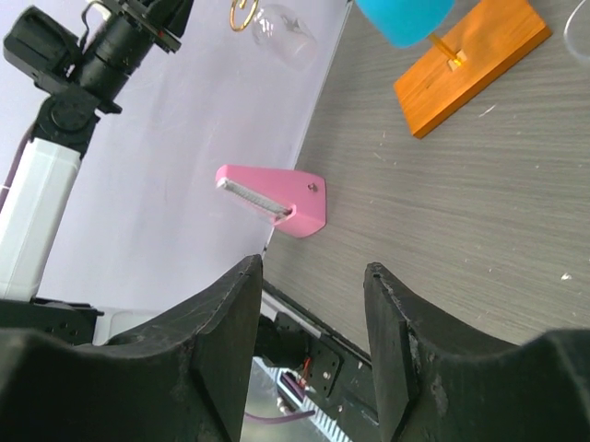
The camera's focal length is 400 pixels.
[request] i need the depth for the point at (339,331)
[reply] 0.63 meters
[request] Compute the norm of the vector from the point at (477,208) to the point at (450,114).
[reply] 0.15 meters
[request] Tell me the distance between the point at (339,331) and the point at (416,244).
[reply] 0.19 meters
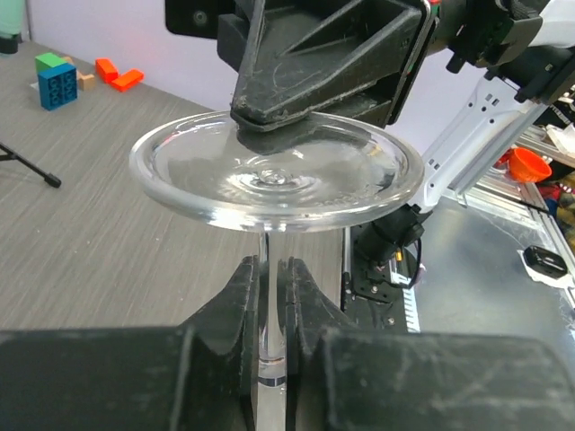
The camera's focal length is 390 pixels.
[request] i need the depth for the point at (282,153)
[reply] 0.12 meters
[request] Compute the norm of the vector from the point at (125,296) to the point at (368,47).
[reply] 0.45 meters
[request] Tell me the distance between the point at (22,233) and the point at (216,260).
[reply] 0.26 meters
